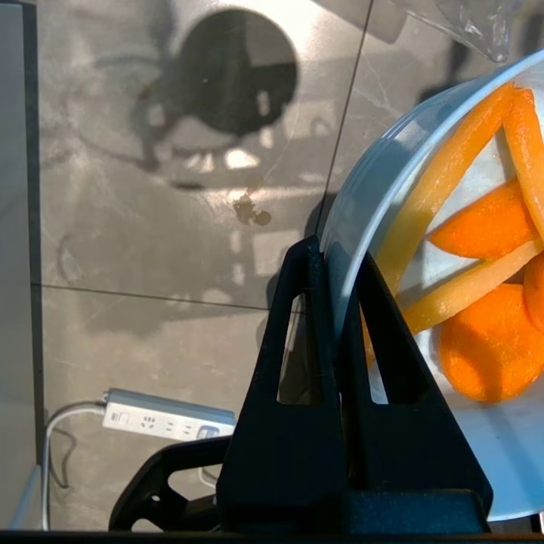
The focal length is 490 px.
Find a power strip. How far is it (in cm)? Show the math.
Pixel: (144, 414)
Edge pixels: (164, 438), (171, 400)
Span in the image = sqrt((171 - 164)^2 + (438 - 400)^2) = 39 px
Actual span: about 6.3 cm
Depth = focal length * actual span / span in the image = 490 * 6.3 / 39 = 79.2 cm
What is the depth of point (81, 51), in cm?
56.8
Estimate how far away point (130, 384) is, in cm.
79.1
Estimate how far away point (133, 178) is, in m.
0.639
